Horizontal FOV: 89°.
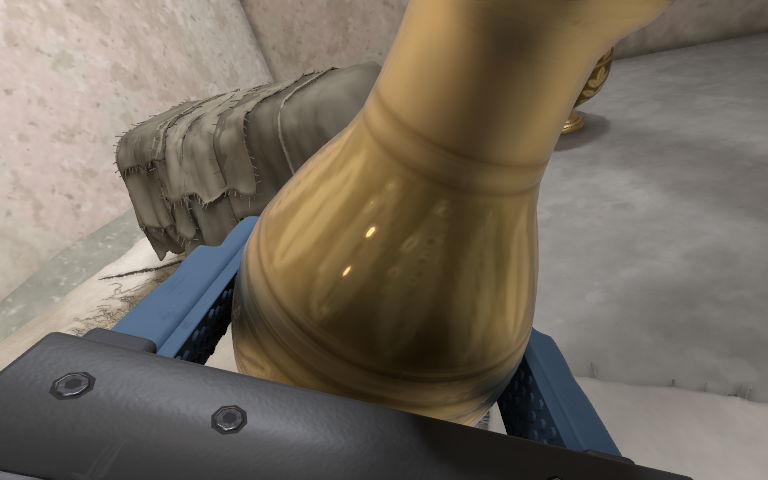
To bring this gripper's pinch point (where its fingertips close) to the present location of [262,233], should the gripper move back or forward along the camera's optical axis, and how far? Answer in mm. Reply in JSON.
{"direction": "back", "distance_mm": 58}

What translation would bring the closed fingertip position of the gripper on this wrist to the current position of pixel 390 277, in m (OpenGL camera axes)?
(0.004, 0.006, 0.079)

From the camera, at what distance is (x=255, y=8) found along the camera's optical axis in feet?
4.609

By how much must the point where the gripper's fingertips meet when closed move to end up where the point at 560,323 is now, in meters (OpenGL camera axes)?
(0.206, -0.083, -0.301)

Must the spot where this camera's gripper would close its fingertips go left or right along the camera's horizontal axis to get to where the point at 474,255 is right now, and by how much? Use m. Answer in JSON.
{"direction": "right", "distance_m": 0.019}

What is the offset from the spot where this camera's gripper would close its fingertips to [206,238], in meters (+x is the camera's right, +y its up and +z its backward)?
(-0.264, 0.015, -0.436)

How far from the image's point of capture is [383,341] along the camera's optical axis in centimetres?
7.6

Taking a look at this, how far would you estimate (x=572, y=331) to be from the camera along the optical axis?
1.442ft

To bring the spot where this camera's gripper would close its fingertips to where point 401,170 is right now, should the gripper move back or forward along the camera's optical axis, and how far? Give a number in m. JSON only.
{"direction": "back", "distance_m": 0.083}

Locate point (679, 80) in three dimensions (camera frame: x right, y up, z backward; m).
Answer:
(0.668, 0.361, -0.887)

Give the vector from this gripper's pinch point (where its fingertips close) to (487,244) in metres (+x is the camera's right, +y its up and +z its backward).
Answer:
(0.022, 0.012, 0.078)

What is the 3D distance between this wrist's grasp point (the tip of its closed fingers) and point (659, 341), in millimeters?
389

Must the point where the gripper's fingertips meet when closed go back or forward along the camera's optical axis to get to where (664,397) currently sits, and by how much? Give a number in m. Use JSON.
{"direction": "forward", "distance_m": 0.201}

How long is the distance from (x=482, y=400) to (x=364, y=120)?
6.8cm

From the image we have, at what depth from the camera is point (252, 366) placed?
9.5 centimetres

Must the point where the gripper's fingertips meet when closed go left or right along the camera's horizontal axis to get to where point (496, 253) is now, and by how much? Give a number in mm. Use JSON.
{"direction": "right", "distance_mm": 24}

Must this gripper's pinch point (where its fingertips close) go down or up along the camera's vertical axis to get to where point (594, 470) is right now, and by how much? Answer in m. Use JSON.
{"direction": "down", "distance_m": 0.025}

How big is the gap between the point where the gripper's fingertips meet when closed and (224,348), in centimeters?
51.1

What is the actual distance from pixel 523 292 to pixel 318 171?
0.051 metres

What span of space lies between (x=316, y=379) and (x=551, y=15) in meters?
0.075
